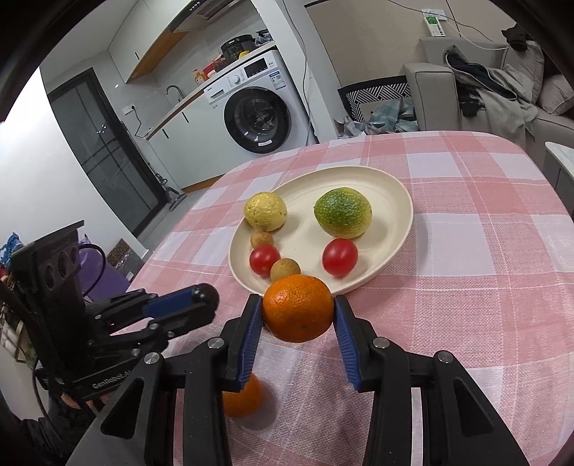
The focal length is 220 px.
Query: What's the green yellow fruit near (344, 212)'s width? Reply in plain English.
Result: 4.8 centimeters
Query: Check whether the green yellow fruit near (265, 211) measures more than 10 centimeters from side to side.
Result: no
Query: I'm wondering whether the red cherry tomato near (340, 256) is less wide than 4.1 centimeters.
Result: yes
